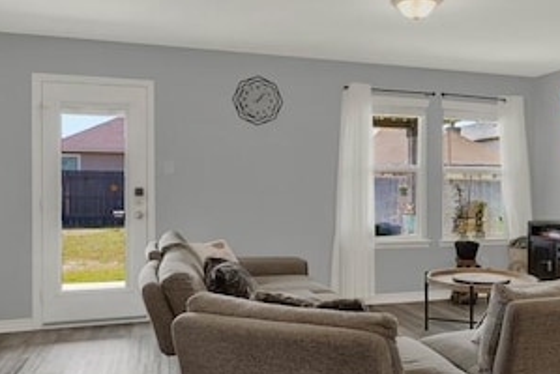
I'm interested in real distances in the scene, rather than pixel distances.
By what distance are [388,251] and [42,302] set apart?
316 centimetres

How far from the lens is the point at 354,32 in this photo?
471 centimetres

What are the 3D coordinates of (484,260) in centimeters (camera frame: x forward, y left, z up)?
(613, -225, -81)

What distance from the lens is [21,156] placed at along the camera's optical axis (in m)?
5.13

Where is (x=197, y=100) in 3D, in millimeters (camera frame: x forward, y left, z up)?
(5401, 704, 773)

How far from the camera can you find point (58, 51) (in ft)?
17.0

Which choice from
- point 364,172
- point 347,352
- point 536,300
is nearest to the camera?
point 347,352

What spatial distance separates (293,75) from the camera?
18.5ft

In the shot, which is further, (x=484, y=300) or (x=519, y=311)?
(x=484, y=300)

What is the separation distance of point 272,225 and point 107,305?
5.15ft

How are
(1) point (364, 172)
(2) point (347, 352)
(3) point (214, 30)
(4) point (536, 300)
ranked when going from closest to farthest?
(2) point (347, 352)
(4) point (536, 300)
(3) point (214, 30)
(1) point (364, 172)

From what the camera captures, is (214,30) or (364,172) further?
(364,172)

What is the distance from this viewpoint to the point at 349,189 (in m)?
5.63

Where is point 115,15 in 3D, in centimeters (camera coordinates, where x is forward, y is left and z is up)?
(447, 115, 123)

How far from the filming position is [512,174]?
6.08m

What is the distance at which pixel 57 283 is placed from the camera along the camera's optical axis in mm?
5193

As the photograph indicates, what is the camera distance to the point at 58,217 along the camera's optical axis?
204 inches

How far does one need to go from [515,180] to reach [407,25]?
8.39 feet

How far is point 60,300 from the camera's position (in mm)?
5197

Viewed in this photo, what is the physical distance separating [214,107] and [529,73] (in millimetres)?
3408

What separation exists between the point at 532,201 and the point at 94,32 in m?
4.68

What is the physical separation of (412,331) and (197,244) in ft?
6.34

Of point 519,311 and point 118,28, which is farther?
point 118,28
